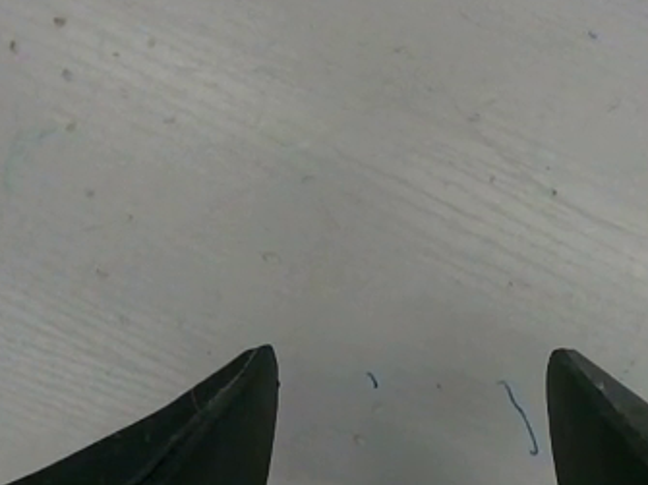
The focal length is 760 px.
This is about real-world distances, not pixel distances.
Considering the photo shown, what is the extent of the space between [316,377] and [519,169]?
0.281 feet

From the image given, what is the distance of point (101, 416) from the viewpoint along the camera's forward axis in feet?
0.752

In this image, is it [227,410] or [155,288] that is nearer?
[227,410]

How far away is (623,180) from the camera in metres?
0.217

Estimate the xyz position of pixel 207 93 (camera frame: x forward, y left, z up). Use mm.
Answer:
(233, 34, 44)

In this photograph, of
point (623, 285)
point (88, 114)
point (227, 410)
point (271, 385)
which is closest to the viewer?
point (227, 410)

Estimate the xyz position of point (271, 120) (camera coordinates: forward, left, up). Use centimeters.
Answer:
(23.0, 1.5, 3.6)

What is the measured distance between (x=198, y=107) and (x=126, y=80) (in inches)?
0.90

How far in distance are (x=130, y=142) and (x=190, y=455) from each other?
15.5 cm

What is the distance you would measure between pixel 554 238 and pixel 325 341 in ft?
0.241

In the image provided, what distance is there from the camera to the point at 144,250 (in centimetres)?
23.1

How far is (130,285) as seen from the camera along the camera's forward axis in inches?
9.10

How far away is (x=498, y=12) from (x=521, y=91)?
2.5 centimetres

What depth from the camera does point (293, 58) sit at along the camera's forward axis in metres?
0.231

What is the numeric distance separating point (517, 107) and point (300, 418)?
112 mm

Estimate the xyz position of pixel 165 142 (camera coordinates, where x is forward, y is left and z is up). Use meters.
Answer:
(0.233, 0.046, 0.029)

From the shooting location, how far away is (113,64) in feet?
0.776

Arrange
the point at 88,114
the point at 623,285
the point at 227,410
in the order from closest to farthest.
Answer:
the point at 227,410
the point at 623,285
the point at 88,114

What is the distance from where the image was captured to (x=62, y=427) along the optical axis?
23.0cm

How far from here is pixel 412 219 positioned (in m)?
0.223

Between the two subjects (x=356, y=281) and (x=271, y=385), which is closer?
(x=271, y=385)

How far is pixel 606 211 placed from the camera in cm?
21.7

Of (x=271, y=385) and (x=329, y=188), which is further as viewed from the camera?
(x=329, y=188)
